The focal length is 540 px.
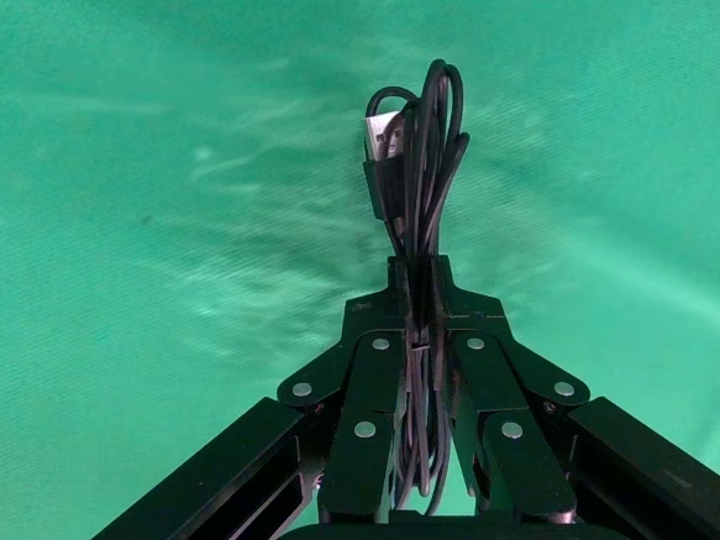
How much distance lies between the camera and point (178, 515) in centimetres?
7.4

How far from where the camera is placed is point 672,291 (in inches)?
8.33

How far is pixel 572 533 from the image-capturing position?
0.209 feet

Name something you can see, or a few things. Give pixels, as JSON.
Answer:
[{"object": "thin black looped USB cable", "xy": [419, 155]}]

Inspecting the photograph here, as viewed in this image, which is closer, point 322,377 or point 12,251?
point 322,377

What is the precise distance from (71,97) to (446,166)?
4.27 inches

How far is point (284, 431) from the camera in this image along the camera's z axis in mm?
91

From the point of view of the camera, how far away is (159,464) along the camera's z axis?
7.31 inches

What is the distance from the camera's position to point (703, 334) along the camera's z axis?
219 millimetres

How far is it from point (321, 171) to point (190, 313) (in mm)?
62

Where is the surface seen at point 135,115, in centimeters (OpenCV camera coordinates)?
(-6.6, -4.5, 16.1)

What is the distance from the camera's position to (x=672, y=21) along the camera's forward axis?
0.188 meters

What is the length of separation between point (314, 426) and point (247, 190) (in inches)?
3.74

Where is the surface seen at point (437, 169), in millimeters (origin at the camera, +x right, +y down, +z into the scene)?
(21, -27, 146)

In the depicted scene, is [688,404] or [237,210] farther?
[688,404]

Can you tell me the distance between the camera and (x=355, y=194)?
0.586 ft

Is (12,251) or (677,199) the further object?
(677,199)
